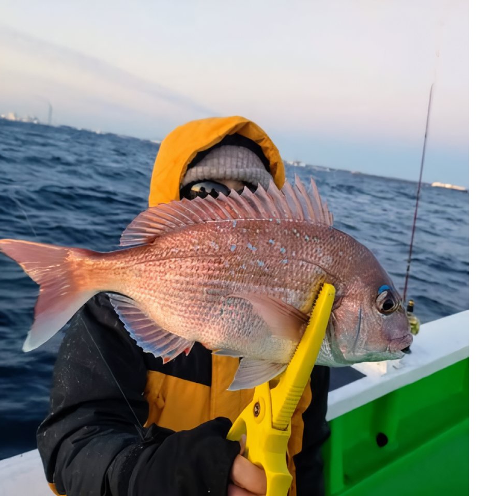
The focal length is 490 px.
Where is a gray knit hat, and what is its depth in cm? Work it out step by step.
Pixel: (230, 167)
Edge pixels: (186, 171), (265, 167)
Apparent span = √((265 - 186)² + (171 - 167)²) = 79 px
Actual span ≈ 18.8 cm
Depth = focal length × actual span / apparent span = 490 × 18.8 / 79 = 116.6 cm
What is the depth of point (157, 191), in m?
1.149
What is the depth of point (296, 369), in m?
0.708
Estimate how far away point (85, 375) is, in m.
1.047
